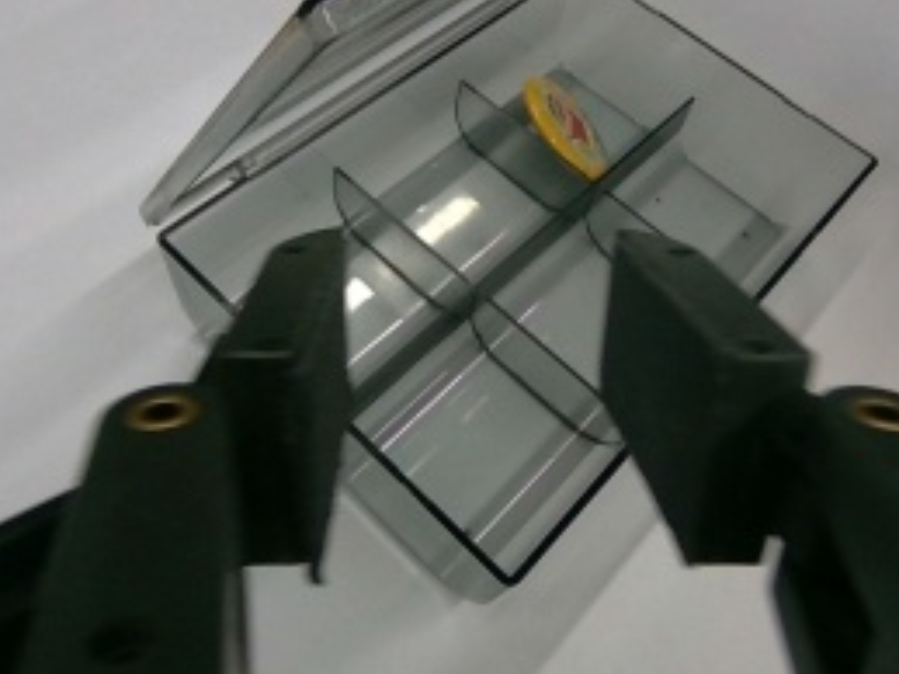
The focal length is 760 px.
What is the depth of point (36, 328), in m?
0.23
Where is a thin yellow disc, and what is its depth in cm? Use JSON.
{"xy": [553, 109], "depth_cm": 25.8}
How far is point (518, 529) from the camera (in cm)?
21.2
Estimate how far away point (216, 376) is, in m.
0.08
